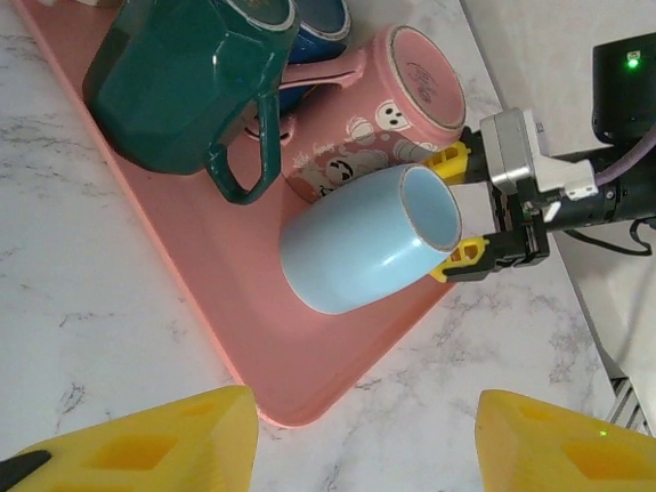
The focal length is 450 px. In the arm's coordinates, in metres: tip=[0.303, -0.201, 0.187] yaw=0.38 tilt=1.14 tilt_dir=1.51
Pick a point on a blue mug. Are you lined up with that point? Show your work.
Blue mug: at (365, 240)
Going straight down, the gripper lands at: (120, 448)
Offset right in the picture ≈ 0.088 m
Offset up in the picture ≈ 0.119 m
Picture right, in the arm's axes = (cos(yaw), sin(yaw)) = (cos(0.38), sin(0.38)) = (0.929, 0.371)
Picture up, in the arm's axes = (-sin(yaw), cos(yaw)) = (-0.371, 0.929)
Move = offset right × picture right + offset up × picture up = 0.088 × (0.929, 0.371) + 0.119 × (-0.371, 0.929) = (0.038, 0.143) m
Goal = tip + move = (0.303, -0.201) + (0.038, 0.143) = (0.341, -0.058) m
Length of the move = √(0.038² + 0.143²) = 0.148 m
Lined up (within 0.02 m)? 0.148 ≥ 0.02, so no
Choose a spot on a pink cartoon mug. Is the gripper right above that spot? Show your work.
Pink cartoon mug: at (377, 114)
Going straight down, the gripper lands at: (120, 448)
Offset right in the picture ≈ 0.070 m
Offset up in the picture ≈ 0.185 m
Picture right, in the arm's axes = (cos(yaw), sin(yaw)) = (cos(0.38), sin(0.38)) = (0.929, 0.371)
Picture up, in the arm's axes = (-sin(yaw), cos(yaw)) = (-0.371, 0.929)
Move = offset right × picture right + offset up × picture up = 0.070 × (0.929, 0.371) + 0.185 × (-0.371, 0.929) = (-0.004, 0.198) m
Goal = tip + move = (0.303, -0.201) + (-0.004, 0.198) = (0.299, -0.003) m
Length of the move = √((-0.004)² + 0.198²) = 0.198 m
Lined up (within 0.02 m)? 0.198 ≥ 0.02, so no
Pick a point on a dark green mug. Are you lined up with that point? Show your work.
Dark green mug: at (183, 80)
Going straight down, the gripper lands at: (120, 448)
Offset right in the picture ≈ -0.031 m (measured parallel to the ground, though from here the point appears right of the landing spot)
Offset up in the picture ≈ 0.156 m
Picture right, in the arm's axes = (cos(yaw), sin(yaw)) = (cos(0.38), sin(0.38)) = (0.929, 0.371)
Picture up, in the arm's axes = (-sin(yaw), cos(yaw)) = (-0.371, 0.929)
Move = offset right × picture right + offset up × picture up = -0.031 × (0.929, 0.371) + 0.156 × (-0.371, 0.929) = (-0.087, 0.133) m
Goal = tip + move = (0.303, -0.201) + (-0.087, 0.133) = (0.216, -0.068) m
Length of the move = √((-0.087)² + 0.133²) = 0.159 m
Lined up (within 0.02 m)? 0.159 ≥ 0.02, so no
